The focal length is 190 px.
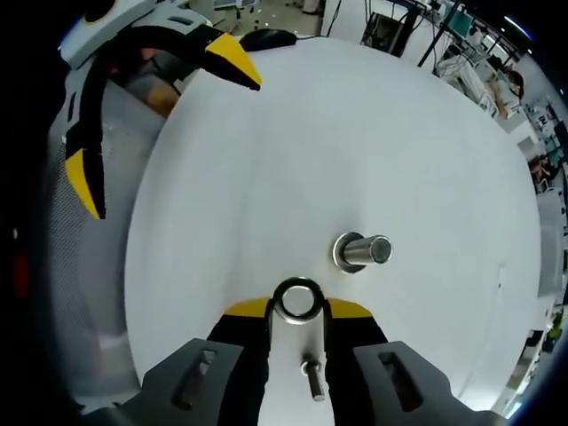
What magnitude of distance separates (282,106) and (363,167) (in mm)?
120

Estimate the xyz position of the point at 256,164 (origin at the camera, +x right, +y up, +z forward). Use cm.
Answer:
(-3.4, 5.3, 18.4)

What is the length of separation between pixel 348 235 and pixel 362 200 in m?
0.044

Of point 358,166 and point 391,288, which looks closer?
point 391,288

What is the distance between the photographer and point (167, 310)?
150mm

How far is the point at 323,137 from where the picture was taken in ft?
0.632

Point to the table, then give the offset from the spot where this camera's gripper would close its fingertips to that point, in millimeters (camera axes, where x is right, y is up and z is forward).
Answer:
[355, 132], offset (72, 161, 70)

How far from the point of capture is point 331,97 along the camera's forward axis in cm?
20.8

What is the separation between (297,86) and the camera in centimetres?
21.1

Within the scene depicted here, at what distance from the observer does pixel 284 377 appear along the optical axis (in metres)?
0.139

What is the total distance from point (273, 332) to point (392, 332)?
0.124m

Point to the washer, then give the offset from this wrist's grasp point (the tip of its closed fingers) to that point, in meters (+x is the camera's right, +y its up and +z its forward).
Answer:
[295, 299], offset (0.001, -0.012, 0.032)

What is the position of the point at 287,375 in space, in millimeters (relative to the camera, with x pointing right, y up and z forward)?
(-4, -160, 140)

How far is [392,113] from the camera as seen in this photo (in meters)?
0.207

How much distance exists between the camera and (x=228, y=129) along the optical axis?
7.63 inches

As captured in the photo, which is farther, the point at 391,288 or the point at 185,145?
the point at 185,145

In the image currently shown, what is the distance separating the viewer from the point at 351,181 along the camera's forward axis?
7.18 inches

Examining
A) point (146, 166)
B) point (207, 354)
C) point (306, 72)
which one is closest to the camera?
point (207, 354)

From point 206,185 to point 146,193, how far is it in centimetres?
8.5
